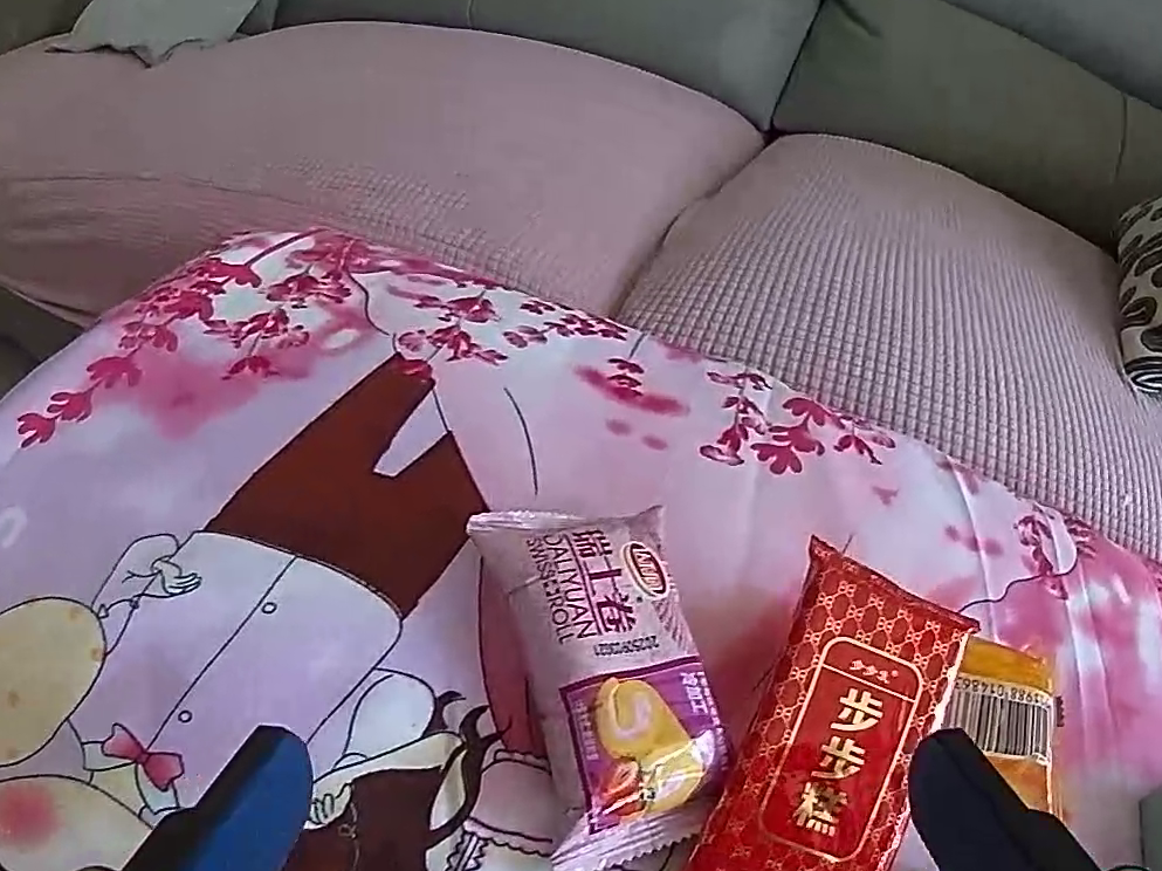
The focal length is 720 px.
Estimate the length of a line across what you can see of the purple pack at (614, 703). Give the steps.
Physical size ≈ 10.0 cm
Edges: (569, 515), (651, 853)
Apparent size = sqrt((651 - 569)^2 + (853 - 515)^2) = 348 px
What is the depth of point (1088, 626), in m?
0.267
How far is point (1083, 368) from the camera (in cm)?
39.8
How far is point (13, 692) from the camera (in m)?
0.162
